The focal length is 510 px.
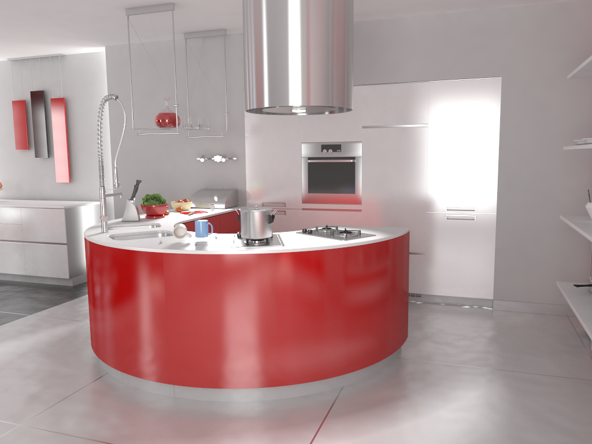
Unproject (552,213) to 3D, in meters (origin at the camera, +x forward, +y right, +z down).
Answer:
(4.35, 2.18, -0.07)

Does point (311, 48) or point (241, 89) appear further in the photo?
point (241, 89)

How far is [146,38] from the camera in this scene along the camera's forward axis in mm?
5260

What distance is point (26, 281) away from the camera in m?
5.83

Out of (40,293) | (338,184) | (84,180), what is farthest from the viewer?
(84,180)

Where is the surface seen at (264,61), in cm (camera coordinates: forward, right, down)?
(278, -17, -87)

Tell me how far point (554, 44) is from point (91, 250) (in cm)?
390

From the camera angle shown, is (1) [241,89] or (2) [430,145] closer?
(2) [430,145]

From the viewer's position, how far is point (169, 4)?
407cm

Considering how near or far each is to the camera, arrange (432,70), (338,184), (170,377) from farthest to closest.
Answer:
(338,184) → (432,70) → (170,377)

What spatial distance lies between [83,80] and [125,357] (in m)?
4.09

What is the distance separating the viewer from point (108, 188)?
607cm

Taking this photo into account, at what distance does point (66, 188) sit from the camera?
627cm

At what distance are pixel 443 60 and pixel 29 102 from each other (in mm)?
4912

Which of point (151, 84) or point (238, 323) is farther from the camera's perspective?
point (151, 84)

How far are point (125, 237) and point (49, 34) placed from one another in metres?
2.84

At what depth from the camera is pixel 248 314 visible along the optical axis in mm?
2818

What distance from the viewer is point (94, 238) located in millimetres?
3245

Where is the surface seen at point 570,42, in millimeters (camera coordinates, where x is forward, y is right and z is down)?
(4155, 2228, -1455)

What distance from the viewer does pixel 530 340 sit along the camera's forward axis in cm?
383

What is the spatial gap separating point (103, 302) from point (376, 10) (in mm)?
3169

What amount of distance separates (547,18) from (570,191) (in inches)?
56.3

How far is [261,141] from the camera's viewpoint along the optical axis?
5.14m
